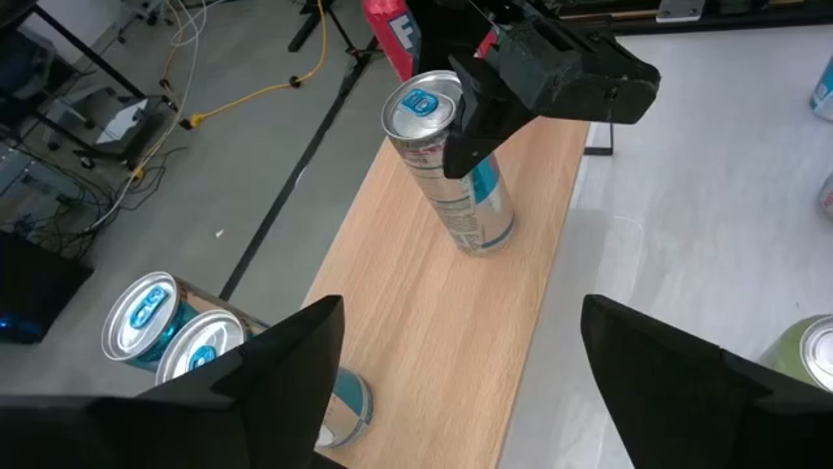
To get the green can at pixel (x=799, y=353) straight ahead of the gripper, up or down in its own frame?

down

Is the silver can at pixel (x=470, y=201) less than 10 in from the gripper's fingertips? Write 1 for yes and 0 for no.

1

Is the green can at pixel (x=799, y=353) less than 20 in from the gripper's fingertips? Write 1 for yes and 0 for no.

1

